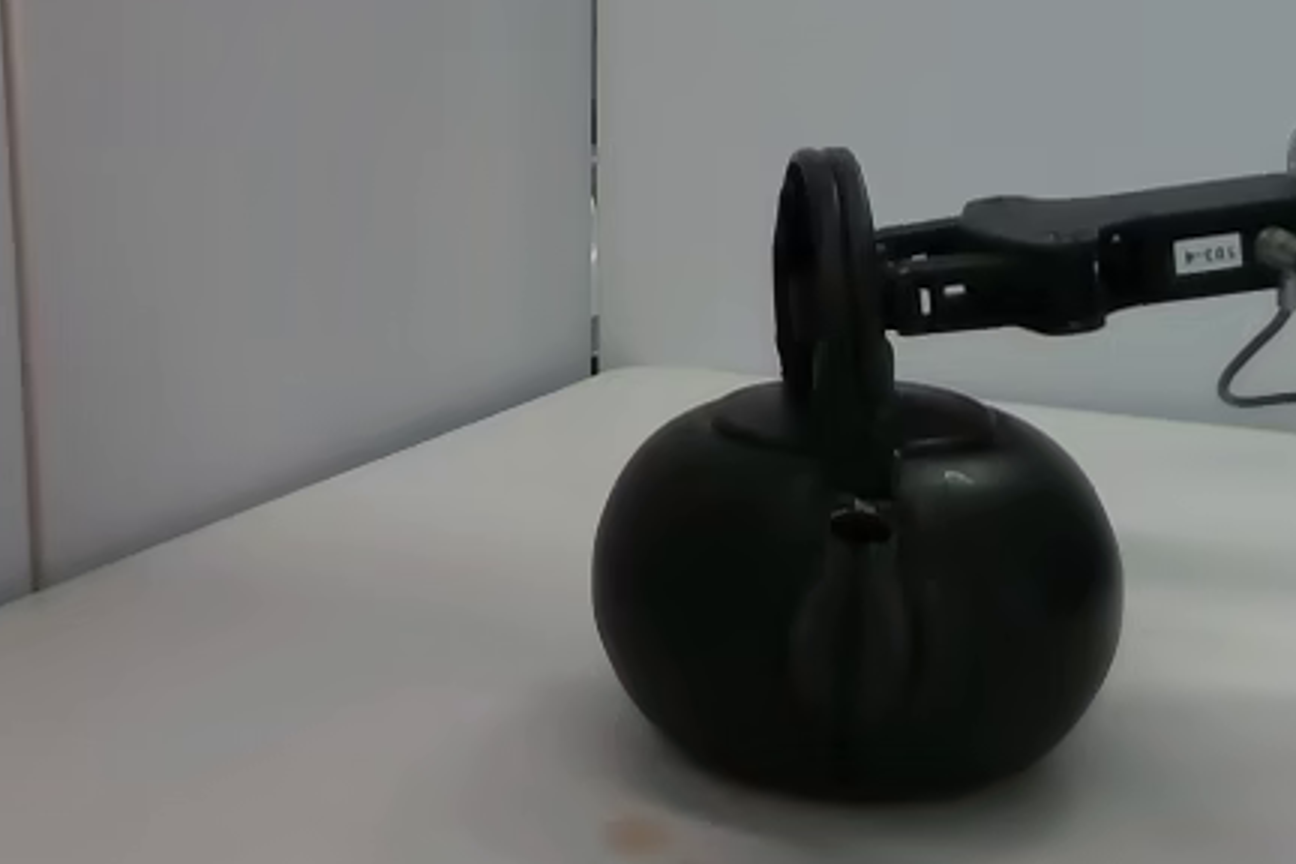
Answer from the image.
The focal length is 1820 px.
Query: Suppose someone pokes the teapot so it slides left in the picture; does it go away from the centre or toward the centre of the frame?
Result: toward the centre
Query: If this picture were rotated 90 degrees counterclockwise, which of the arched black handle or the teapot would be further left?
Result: the arched black handle
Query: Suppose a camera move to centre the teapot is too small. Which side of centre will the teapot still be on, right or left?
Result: right
